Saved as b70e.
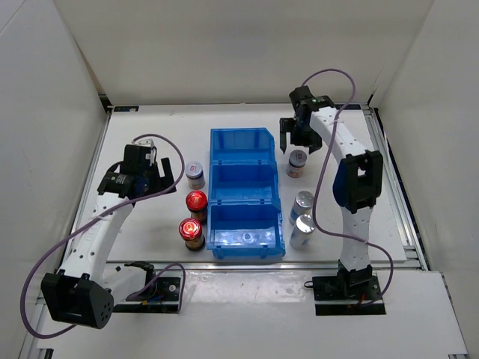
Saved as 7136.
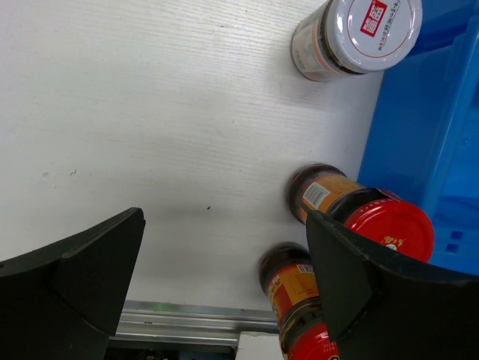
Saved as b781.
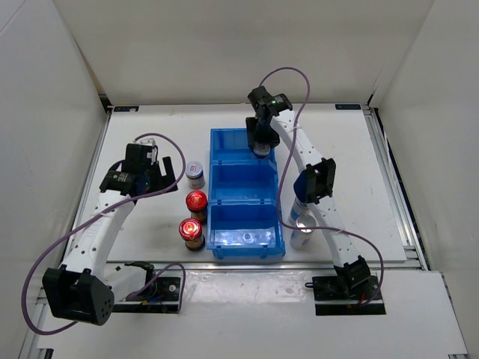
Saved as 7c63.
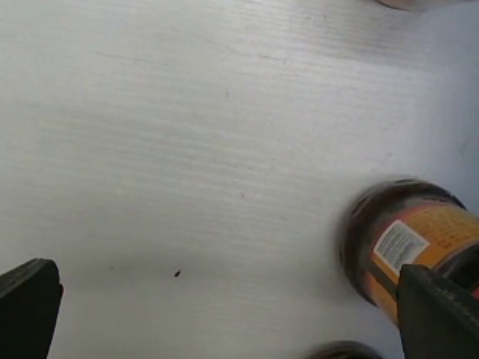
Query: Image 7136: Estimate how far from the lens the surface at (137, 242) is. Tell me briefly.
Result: Depth: 143 mm.
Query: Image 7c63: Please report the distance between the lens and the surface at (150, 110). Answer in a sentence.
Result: It's 287 mm away.
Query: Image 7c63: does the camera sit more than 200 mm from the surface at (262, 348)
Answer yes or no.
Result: Yes
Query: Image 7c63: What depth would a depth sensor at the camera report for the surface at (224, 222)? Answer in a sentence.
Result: That's 303 mm.
